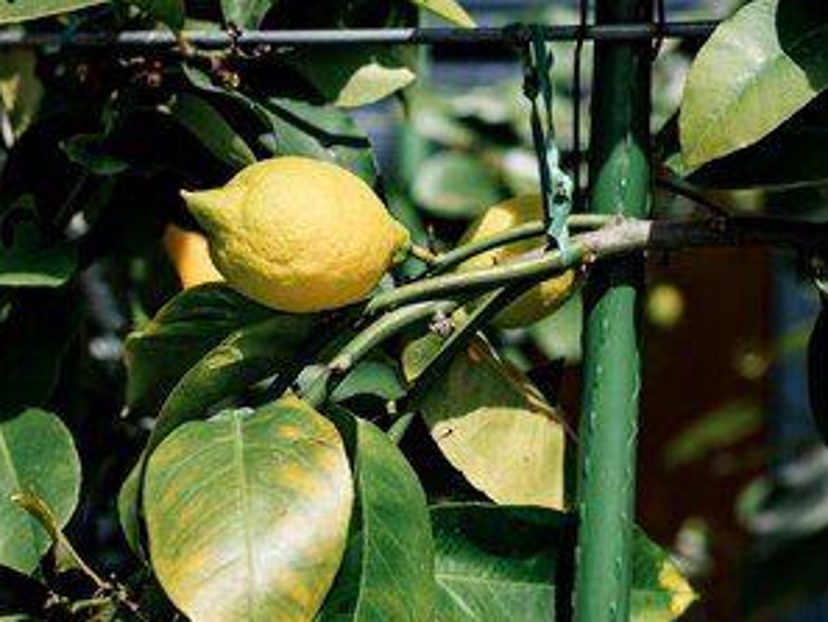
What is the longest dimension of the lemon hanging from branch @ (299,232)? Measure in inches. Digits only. 2.8
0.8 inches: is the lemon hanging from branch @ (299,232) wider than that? yes
